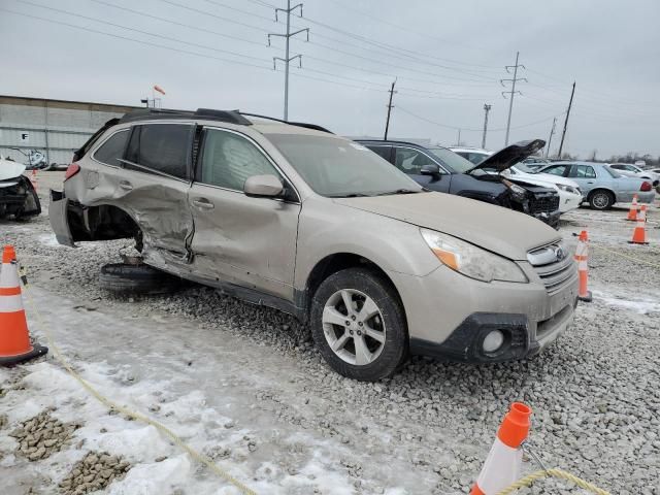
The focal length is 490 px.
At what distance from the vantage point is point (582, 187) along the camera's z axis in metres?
15.8

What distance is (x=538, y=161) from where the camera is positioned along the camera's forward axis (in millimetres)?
26266

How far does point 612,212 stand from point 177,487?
16301 mm

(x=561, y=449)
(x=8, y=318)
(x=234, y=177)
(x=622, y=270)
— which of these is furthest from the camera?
(x=622, y=270)

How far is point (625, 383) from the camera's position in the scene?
11.5 feet

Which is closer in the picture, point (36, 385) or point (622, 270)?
point (36, 385)

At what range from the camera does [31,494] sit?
2.18 meters

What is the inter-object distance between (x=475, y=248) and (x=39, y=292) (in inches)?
179

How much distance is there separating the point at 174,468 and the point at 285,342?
1.73 m

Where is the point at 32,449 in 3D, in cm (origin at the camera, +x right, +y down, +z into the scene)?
(-152, 103, 248)

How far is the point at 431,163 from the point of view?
8555 millimetres

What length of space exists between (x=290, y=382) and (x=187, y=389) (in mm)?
680

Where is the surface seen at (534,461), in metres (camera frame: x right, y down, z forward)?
(1.10, 1.15, 2.61)

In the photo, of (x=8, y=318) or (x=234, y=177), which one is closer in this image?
(x=8, y=318)

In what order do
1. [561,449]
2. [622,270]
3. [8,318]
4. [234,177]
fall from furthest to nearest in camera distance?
[622,270]
[234,177]
[8,318]
[561,449]

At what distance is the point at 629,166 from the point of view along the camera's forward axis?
30.1 m

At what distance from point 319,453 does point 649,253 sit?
8.37 meters

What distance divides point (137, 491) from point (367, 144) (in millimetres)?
7738

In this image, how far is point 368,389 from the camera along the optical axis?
3227mm

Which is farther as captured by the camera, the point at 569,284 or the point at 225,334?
the point at 225,334

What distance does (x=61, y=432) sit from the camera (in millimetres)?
2621

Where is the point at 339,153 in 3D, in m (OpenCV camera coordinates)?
(0.09, -0.84, 4.35)

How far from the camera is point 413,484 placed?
7.81 ft
